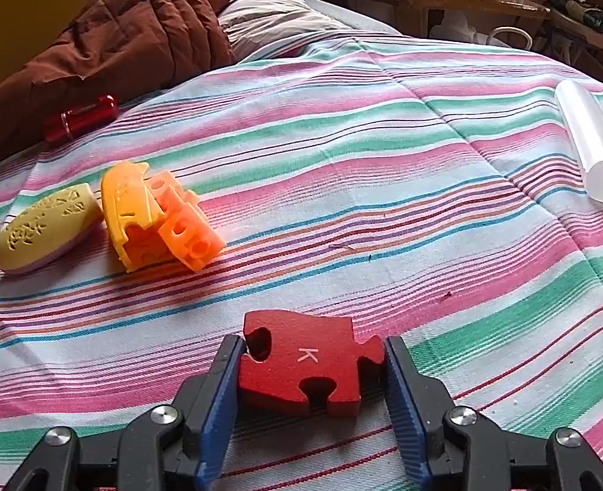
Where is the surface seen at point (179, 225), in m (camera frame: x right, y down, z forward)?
(-0.054, -0.009, 0.157)

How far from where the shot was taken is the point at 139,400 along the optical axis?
0.118 m

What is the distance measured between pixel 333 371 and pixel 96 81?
0.329 metres

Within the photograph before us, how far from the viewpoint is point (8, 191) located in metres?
0.231

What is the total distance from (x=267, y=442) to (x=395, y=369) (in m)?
0.047

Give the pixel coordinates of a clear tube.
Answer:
(599, 143)

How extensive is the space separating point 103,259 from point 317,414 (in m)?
0.133

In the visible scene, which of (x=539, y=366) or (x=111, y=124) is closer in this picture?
(x=539, y=366)

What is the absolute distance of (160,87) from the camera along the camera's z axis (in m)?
0.324

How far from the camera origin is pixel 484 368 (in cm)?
11.5

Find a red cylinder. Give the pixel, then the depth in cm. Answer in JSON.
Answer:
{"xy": [81, 117], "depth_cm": 26.7}

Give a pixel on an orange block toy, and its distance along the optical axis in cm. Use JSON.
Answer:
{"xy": [156, 224], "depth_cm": 15.7}

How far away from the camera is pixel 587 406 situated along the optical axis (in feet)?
0.310

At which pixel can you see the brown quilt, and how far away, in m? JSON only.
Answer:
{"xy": [93, 44], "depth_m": 0.308}

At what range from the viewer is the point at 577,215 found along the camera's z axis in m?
0.163

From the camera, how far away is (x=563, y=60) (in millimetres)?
1087

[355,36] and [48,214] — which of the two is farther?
[355,36]

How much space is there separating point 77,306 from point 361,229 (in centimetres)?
14.2

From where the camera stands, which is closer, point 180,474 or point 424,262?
point 180,474

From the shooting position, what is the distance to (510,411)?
102mm

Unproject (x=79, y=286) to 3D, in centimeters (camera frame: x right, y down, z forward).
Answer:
(-11.1, 2.0, 16.0)
